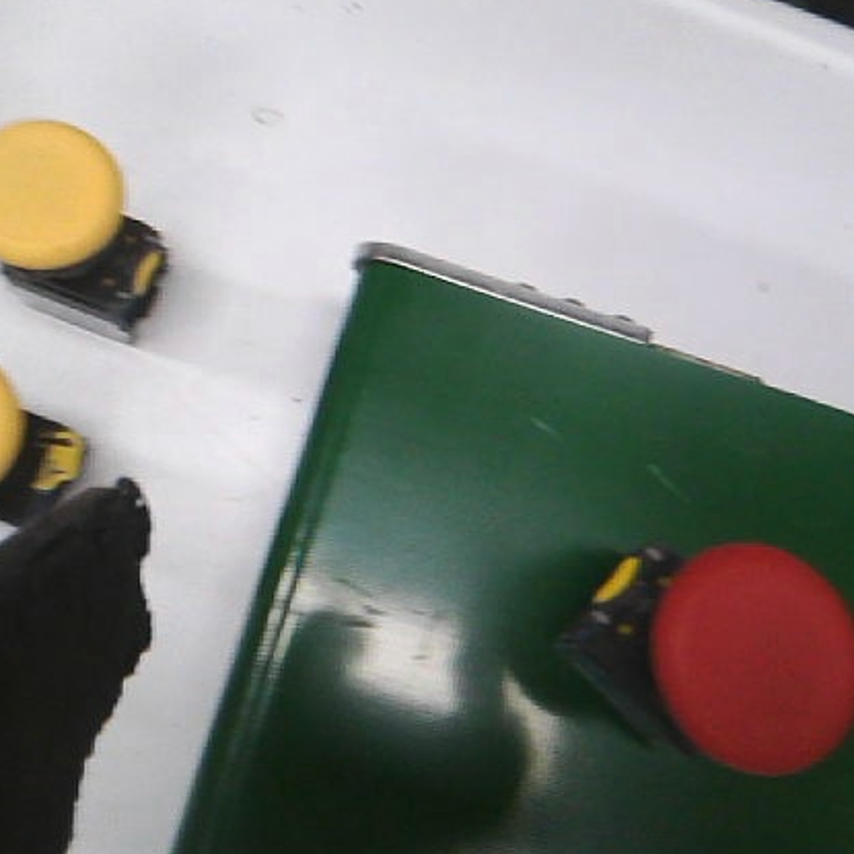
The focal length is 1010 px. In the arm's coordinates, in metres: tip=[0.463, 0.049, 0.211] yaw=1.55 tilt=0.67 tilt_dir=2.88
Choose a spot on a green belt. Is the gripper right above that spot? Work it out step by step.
Green belt: at (476, 556)
Spot straight below the gripper: (389, 621)
Gap right in the picture: about 0.021 m
Gap up in the picture: about 0.015 m
Picture right, in the arm's axes = (cos(yaw), sin(yaw)) = (cos(1.55), sin(1.55)) = (0.021, 1.000)
Picture up, in the arm's axes = (-sin(yaw), cos(yaw)) = (-1.000, 0.021)
Move = gap right * picture right + gap up * picture up = 0.021 * (0.021, 1.000) + 0.015 * (-1.000, 0.021) = (-0.015, 0.021) m
New position = tip + move = (0.463, 0.049) + (-0.015, 0.021) = (0.448, 0.070) m
Length of the move = sqrt((-0.015)^2 + 0.021^2) = 0.026 m
Lined up (within 0.02 m)? 0.026 >= 0.02, so no
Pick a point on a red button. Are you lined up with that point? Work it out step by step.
Red button: at (752, 657)
Spot straight below the gripper: (389, 621)
Gap right in the picture: about 0.053 m
Gap up in the picture: about -0.004 m
Picture right, in the arm's axes = (cos(yaw), sin(yaw)) = (cos(1.55), sin(1.55)) = (0.021, 1.000)
Picture up, in the arm's axes = (-sin(yaw), cos(yaw)) = (-1.000, 0.021)
Move = gap right * picture right + gap up * picture up = 0.053 * (0.021, 1.000) + (-0.004) * (-1.000, 0.021) = (0.005, 0.053) m
New position = tip + move = (0.463, 0.049) + (0.005, 0.053) = (0.468, 0.102) m
Length of the move = sqrt(0.005^2 + 0.053^2) = 0.053 m
Lined up (within 0.02 m)? 0.053 >= 0.02, so no
